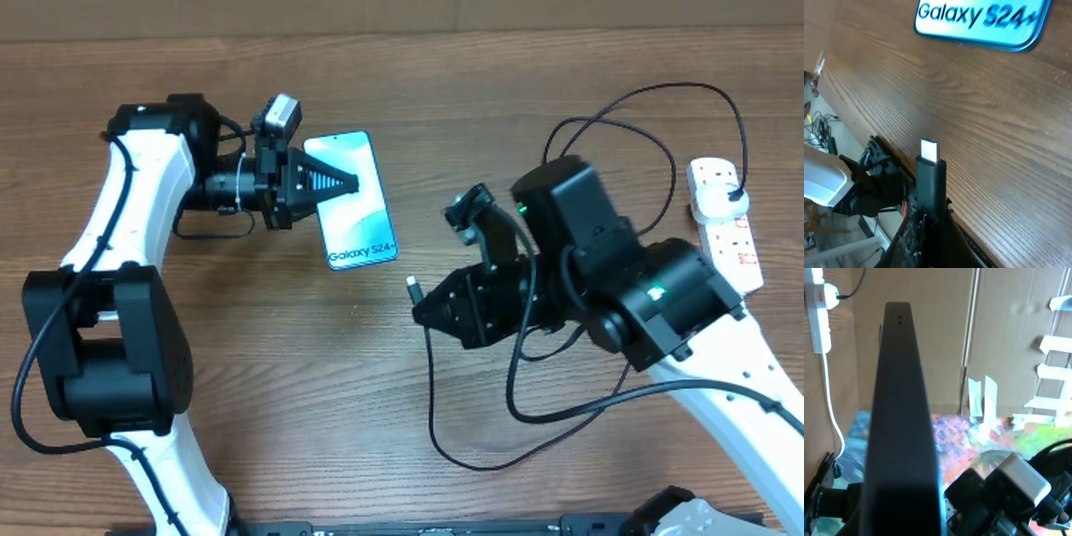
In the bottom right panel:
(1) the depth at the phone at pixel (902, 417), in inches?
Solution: About 2.6 in
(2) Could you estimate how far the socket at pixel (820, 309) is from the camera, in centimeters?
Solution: About 50.1 cm
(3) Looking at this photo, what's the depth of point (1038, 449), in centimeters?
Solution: About 117.9 cm
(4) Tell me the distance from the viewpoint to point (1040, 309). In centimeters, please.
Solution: About 91.5 cm
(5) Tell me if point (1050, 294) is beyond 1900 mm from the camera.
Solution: Nope
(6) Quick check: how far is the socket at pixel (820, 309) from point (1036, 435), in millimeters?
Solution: About 1005 mm
